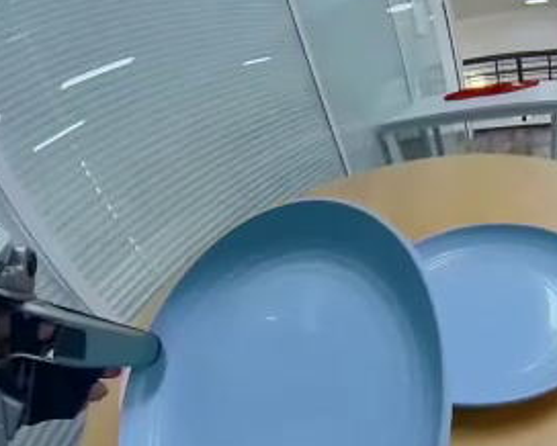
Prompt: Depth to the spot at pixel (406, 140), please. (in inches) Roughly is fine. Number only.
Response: 83

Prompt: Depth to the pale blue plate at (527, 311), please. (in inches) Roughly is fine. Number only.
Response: 8

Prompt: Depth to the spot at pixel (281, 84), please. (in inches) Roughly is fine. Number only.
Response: 49

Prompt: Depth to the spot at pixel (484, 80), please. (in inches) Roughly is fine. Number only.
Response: 150

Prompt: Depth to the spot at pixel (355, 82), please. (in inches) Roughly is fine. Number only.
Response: 63

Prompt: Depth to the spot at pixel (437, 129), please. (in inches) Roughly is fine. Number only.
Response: 94

